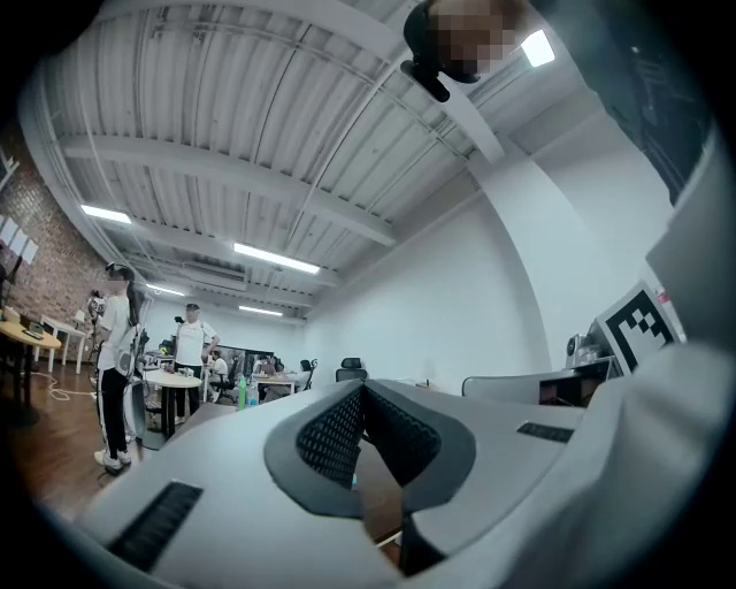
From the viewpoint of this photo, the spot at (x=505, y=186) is 1.16 m away.
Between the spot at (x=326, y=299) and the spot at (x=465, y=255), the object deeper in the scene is the spot at (x=326, y=299).
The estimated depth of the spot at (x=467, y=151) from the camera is 1.47 m.
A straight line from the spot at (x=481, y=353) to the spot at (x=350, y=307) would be 2.48 m long.
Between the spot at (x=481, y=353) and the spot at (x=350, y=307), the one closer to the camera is the spot at (x=481, y=353).
